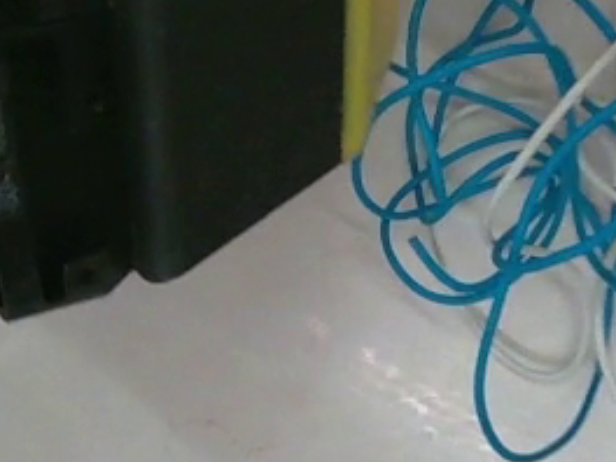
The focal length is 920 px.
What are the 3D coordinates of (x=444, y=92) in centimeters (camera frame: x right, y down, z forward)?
(3.0, -3.0, 19.9)

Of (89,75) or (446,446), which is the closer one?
(89,75)

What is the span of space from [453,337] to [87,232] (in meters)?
0.100

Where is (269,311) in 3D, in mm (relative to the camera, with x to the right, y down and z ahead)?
(-9, 20, 229)

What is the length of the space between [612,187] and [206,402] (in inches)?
4.71

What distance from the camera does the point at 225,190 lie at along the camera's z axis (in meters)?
0.135

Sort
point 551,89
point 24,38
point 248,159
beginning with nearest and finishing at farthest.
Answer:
point 24,38 < point 248,159 < point 551,89

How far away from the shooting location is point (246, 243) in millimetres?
230

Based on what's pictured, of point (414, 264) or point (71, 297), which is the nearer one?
point (71, 297)

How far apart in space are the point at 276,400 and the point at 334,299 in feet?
0.105

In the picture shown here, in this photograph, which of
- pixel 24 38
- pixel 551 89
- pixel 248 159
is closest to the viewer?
pixel 24 38

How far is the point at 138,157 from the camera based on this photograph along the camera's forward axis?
0.128 meters

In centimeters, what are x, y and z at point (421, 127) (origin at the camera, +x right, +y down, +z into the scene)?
(2.5, -2.3, 20.3)

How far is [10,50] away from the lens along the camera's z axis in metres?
0.113

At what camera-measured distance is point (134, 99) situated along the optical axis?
0.408ft

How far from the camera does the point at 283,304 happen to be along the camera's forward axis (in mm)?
227

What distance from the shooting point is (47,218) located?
0.127m

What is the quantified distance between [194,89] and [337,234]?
0.316 ft

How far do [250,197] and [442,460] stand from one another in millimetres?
102

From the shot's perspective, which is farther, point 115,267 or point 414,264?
point 414,264

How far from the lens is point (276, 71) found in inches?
5.24

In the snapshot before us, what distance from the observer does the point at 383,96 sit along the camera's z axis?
0.206 m
